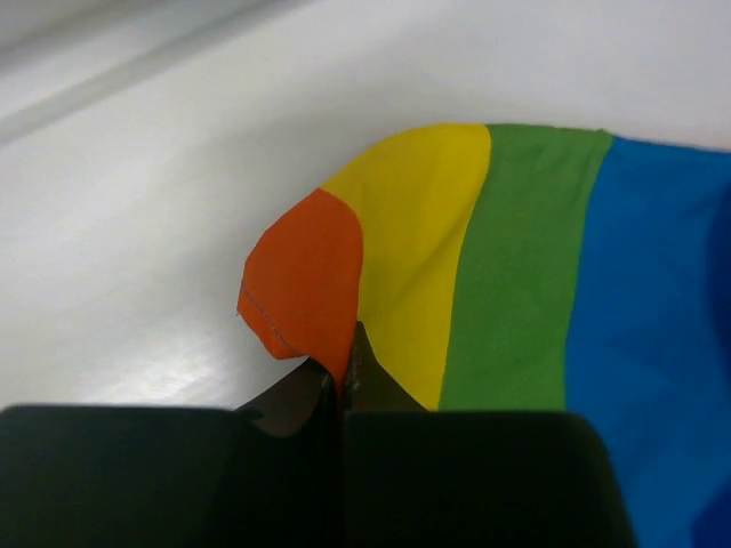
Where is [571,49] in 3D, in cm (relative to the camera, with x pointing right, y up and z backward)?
(9.7, 10.8, -21.0)

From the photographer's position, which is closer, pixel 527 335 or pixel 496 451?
pixel 496 451

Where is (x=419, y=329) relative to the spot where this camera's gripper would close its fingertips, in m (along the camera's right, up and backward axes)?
(0.029, -0.005, -0.041)

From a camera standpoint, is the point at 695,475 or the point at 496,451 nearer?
the point at 496,451

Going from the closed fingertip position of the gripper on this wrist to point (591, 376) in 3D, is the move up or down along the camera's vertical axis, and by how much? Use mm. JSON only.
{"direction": "down", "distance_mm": 29}

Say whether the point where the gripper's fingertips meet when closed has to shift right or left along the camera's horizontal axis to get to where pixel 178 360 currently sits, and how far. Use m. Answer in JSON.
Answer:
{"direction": "left", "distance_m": 0.070}

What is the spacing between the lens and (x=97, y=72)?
0.17m

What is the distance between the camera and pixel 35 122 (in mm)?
169

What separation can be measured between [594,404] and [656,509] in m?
0.06

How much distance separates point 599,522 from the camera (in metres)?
0.03

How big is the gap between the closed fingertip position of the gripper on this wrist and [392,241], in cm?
5.0

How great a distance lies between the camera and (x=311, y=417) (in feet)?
0.24

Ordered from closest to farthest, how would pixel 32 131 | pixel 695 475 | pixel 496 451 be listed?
pixel 496 451
pixel 32 131
pixel 695 475

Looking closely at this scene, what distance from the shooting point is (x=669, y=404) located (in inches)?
8.36

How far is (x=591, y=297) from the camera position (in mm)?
208

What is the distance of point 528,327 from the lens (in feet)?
0.66

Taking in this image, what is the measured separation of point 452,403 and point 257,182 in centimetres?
12.4

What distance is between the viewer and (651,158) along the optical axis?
0.21m

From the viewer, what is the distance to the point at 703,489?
20.9 cm

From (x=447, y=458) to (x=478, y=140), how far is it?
0.603ft

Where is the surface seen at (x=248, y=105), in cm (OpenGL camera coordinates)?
(-4.8, 7.1, -18.3)

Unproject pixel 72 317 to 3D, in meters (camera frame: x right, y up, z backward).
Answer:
(-0.115, -0.016, -0.174)

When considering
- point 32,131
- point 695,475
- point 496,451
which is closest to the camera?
point 496,451

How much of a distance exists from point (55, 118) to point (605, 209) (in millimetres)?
237

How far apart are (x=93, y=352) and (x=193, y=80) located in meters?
0.12

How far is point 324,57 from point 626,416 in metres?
0.21

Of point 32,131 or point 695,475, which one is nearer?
point 32,131
